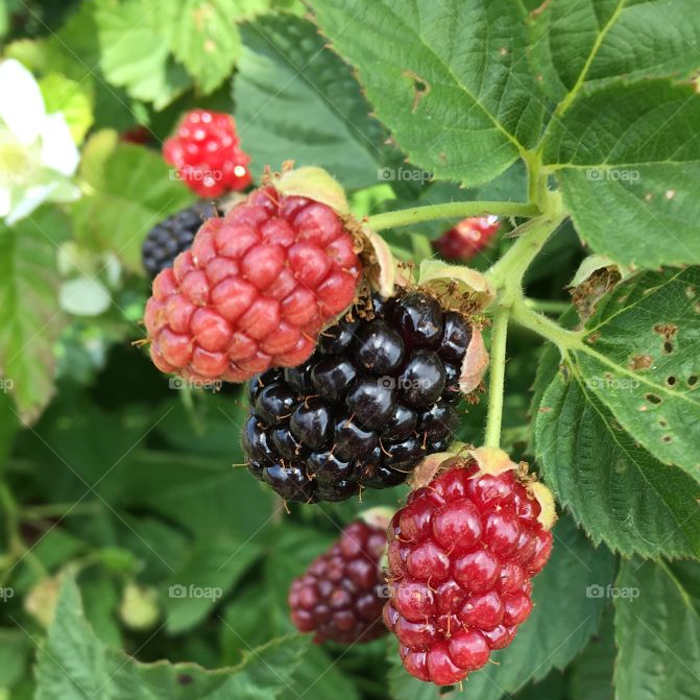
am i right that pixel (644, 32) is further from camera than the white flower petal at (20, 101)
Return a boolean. false
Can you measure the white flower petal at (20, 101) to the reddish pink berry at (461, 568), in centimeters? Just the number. 13.1
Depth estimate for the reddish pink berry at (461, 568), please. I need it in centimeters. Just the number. 11.8
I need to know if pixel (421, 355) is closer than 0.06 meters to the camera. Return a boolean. false
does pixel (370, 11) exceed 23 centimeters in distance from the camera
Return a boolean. false
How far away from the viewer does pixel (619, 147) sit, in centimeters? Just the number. 11.4
